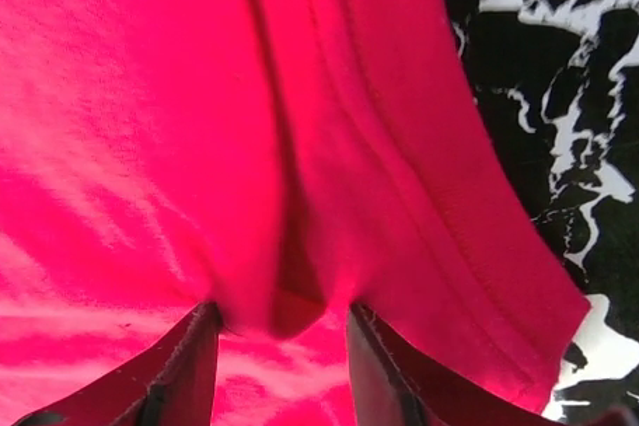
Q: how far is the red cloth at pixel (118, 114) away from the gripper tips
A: approximately 6.6 cm
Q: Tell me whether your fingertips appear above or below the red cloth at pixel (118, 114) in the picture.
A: below
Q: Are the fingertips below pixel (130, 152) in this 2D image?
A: yes
